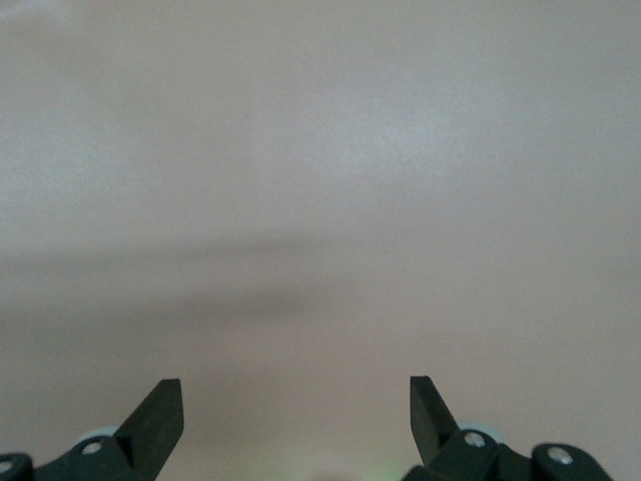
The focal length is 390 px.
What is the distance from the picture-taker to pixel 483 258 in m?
0.631

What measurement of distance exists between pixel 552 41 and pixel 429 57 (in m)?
0.184

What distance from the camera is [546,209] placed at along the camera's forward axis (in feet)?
2.019

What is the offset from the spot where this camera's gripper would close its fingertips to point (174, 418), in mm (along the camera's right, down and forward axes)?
(-47, 9, -14)

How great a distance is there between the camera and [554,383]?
2.179ft

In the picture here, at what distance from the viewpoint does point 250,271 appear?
644mm

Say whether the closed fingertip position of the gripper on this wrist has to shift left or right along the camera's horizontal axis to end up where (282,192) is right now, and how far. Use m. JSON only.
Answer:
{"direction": "left", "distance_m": 0.053}

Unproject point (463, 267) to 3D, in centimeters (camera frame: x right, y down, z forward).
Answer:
(23.0, 4.1, 63.4)

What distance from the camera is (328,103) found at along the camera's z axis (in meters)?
0.597

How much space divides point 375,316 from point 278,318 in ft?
0.532

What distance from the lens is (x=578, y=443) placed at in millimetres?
682

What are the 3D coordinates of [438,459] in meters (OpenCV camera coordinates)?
(0.029, 0.055, 0.097)

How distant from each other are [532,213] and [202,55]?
0.573 m

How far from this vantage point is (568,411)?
67.2cm

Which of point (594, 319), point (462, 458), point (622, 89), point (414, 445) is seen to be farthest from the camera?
point (414, 445)

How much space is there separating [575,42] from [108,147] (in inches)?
28.97

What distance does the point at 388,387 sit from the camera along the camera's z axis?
674mm

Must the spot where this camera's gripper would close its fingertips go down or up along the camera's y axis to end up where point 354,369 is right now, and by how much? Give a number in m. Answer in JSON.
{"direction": "down", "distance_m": 0.160}

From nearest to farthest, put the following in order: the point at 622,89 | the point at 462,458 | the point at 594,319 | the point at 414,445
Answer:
the point at 462,458 → the point at 622,89 → the point at 594,319 → the point at 414,445

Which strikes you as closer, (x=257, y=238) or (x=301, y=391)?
(x=257, y=238)

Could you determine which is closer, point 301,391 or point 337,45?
point 337,45

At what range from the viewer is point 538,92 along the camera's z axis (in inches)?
23.06

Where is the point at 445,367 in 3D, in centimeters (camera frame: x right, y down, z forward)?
(21.0, 21.5, 66.5)

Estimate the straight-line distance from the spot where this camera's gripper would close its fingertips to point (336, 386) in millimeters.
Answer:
548

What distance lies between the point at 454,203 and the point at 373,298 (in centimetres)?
20.1

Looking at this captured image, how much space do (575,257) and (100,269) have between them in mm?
788

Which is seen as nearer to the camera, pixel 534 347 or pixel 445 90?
pixel 445 90
